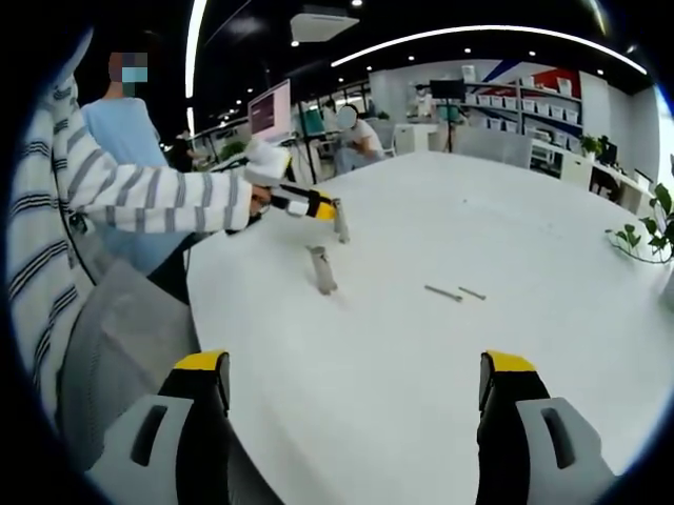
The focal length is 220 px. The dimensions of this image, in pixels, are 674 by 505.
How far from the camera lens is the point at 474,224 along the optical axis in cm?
37.9

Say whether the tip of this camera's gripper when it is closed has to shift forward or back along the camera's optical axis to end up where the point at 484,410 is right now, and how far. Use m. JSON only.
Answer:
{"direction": "back", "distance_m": 0.064}

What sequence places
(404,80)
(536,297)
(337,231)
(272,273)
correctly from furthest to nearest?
(404,80), (337,231), (272,273), (536,297)

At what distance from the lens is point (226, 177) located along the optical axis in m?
0.308

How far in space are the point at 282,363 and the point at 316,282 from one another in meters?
0.133

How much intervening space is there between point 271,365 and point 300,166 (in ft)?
6.888

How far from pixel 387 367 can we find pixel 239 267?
319mm

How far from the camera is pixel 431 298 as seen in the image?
258mm

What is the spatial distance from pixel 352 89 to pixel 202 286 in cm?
607.8

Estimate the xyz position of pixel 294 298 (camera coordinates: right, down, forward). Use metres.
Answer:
(-0.075, 0.058, 0.298)

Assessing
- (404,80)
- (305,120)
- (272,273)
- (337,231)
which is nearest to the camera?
(272,273)

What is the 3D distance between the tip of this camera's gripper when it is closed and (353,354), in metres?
0.097

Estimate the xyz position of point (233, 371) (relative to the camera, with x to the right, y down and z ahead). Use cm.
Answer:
(-13.3, 13.3, 20.6)

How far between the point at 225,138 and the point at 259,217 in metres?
5.392

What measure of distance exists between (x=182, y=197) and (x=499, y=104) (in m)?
5.400

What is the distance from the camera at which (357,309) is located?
0.264 meters

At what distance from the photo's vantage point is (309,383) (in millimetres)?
192

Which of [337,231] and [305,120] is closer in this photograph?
[337,231]

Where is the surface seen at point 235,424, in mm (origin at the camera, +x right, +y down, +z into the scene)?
(-113, 167, 152)

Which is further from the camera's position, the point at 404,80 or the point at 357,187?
the point at 404,80

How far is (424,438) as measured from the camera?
13.0 cm

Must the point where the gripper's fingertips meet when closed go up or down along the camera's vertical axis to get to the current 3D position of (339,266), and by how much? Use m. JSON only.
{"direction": "up", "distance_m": 0.046}

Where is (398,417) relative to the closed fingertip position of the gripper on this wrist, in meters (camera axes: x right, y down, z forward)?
(0.039, 0.077, 0.026)

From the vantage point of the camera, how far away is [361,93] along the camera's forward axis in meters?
4.537

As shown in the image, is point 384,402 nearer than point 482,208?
Yes

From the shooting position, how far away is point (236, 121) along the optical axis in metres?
4.219

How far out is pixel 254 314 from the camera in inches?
11.08
